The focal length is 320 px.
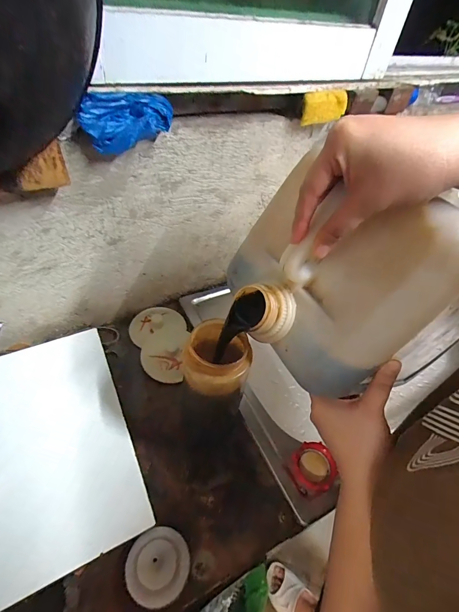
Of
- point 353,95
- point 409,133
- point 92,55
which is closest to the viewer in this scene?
point 409,133

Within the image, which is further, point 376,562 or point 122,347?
point 122,347

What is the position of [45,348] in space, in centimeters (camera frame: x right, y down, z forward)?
(-27.5, 6.4, 47.9)

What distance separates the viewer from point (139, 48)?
0.338 metres

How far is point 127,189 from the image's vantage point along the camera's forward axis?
1.409ft

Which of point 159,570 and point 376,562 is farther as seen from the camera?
point 159,570

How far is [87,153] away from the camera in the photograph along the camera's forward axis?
0.377 metres

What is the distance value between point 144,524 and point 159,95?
0.475 m

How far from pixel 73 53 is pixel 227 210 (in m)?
0.285

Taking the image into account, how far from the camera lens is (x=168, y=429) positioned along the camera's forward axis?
0.447 meters

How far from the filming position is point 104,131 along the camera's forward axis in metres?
0.352

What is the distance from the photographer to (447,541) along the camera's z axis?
0.167m

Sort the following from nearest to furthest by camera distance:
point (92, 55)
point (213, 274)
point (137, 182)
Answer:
point (92, 55)
point (137, 182)
point (213, 274)

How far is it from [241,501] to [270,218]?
13.41 inches

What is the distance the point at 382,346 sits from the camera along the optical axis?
0.862 ft

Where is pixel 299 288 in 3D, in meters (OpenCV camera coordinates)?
(0.066, -0.017, 0.302)

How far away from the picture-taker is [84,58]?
0.296 metres

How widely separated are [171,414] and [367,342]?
0.999 feet

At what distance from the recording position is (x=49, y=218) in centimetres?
40.8

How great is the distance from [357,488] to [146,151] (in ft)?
1.445

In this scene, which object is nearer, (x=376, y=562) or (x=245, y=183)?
(x=376, y=562)

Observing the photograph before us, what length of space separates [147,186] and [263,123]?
0.189m

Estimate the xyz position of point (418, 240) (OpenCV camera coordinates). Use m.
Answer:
(0.139, -0.048, 0.236)
